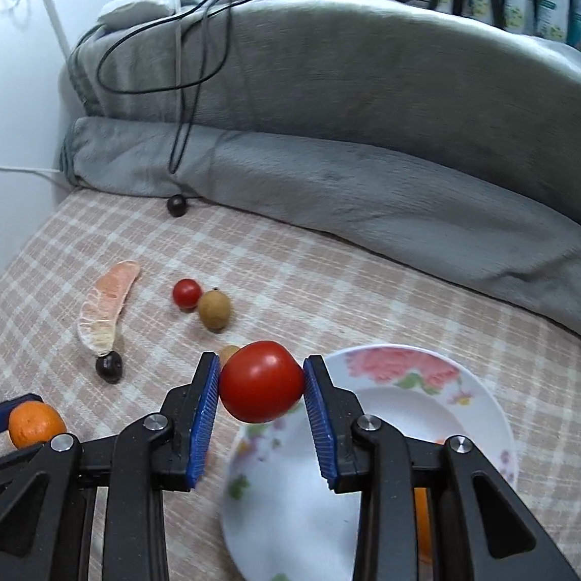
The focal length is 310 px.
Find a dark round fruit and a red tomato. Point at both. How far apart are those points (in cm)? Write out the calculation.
Dark round fruit: pixel (110, 365), depth ≈ 21.9 cm
Red tomato: pixel (262, 379), depth ≈ 11.0 cm
Offset across the image ≈ 12.0 cm
Depth offset = 21.9 − 11.0 = 10.9 cm
Total distance = √(offset across the image² + depth offset²) = √(12.0² + 10.9²) = 16.2 cm
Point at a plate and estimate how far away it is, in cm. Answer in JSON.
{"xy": [291, 535], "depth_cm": 13.7}
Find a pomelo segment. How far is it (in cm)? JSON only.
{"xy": [101, 308], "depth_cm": 24.8}
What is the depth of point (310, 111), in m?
0.247
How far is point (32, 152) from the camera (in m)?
0.341
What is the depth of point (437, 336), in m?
0.210
